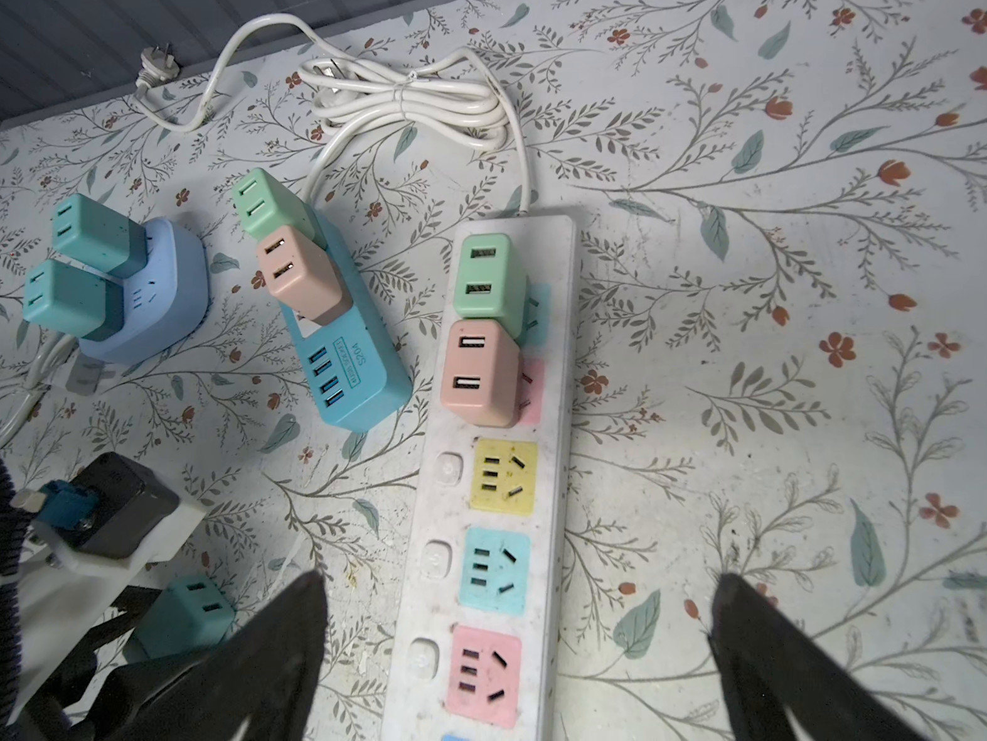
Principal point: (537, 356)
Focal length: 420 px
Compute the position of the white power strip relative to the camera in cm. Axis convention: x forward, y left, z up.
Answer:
(22.4, 1.4, -4.5)
